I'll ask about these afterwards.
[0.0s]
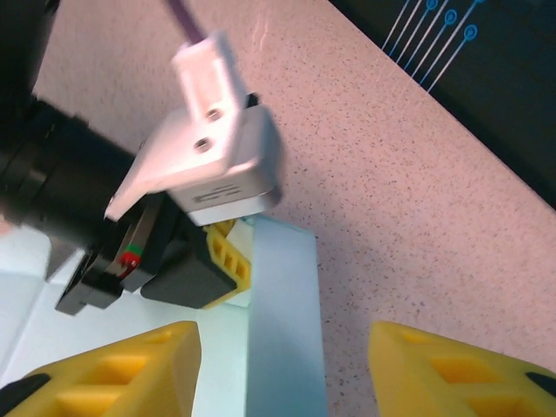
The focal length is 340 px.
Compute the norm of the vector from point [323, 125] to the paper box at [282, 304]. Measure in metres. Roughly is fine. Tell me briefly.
Close to 0.30 m.
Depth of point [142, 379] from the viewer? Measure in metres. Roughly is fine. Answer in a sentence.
That's 0.06 m.
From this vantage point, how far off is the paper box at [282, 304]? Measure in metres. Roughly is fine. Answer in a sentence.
It's 0.15 m away.
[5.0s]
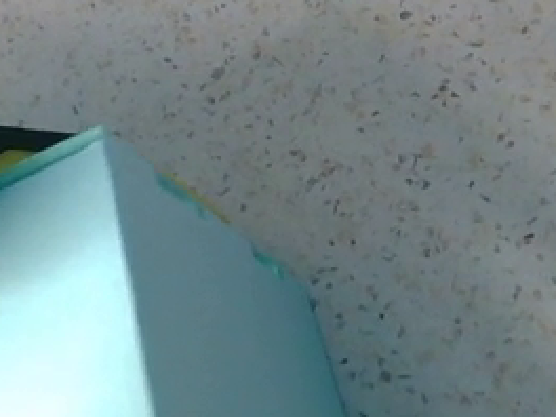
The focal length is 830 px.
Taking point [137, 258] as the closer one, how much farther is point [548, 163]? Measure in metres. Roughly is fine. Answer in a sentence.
Point [548, 163] is 0.08 m farther back.
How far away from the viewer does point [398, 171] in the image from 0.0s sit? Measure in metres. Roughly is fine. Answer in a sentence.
I'd estimate 0.39 m.
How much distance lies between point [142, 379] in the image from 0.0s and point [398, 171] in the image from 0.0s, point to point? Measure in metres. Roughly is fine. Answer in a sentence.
It's about 0.37 m.
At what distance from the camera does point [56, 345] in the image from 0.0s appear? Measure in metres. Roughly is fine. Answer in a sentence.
I'd say 0.22 m.
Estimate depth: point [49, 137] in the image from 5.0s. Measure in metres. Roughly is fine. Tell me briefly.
Estimated at 0.19 m.
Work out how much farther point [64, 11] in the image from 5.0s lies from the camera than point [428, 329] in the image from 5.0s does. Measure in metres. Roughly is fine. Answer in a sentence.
I'd say 0.10 m.
